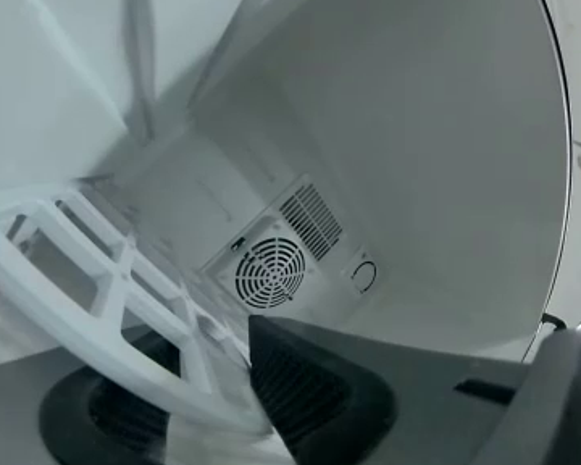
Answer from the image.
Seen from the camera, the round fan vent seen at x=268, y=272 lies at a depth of 0.258 meters.
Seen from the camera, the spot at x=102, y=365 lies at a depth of 0.042 meters.
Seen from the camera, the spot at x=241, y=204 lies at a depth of 0.226 meters.
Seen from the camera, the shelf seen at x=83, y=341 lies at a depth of 0.038 meters.
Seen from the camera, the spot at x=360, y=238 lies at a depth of 0.318 meters.
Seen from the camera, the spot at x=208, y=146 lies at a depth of 0.196 meters.
